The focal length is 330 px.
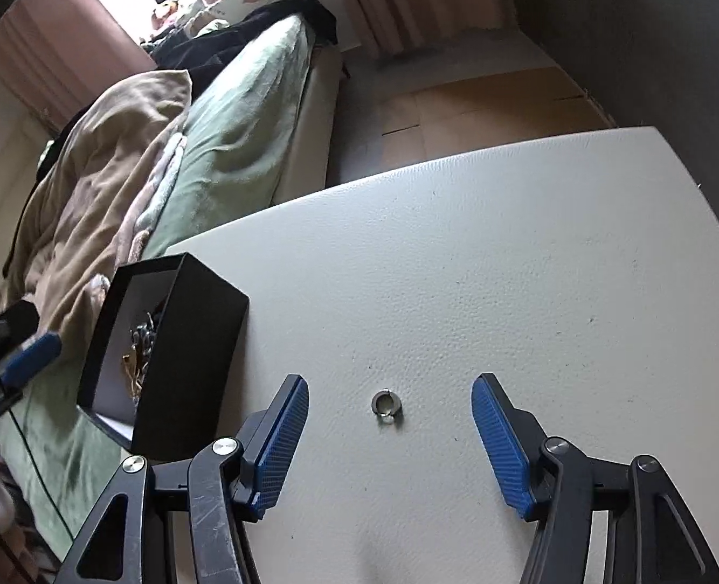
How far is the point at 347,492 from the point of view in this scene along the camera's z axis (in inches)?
5.29

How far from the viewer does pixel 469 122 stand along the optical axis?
845mm

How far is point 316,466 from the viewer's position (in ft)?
0.480

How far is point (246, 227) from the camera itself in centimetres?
25.4

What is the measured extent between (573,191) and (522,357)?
0.328ft

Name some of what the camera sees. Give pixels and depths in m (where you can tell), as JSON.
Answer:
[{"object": "small silver ring", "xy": [386, 403]}, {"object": "table", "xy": [545, 277], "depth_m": 0.140}, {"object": "box", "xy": [189, 357], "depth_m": 0.167}]

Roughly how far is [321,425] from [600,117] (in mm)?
1038

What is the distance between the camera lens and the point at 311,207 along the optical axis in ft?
0.755

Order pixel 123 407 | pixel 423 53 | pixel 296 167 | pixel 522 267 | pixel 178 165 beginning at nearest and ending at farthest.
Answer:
pixel 522 267 < pixel 123 407 < pixel 178 165 < pixel 296 167 < pixel 423 53

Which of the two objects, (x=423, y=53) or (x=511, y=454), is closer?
(x=511, y=454)

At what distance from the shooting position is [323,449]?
0.149 metres

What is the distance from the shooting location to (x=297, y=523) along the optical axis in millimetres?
135

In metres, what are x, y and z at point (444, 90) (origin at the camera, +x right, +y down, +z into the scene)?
(0.277, -0.695, 0.964)

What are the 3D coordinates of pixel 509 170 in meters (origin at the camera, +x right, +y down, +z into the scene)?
(0.088, -0.073, 0.175)

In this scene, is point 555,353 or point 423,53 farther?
point 423,53

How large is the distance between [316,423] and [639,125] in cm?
90.1

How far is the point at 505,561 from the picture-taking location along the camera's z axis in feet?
0.302

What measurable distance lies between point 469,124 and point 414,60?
58.9cm
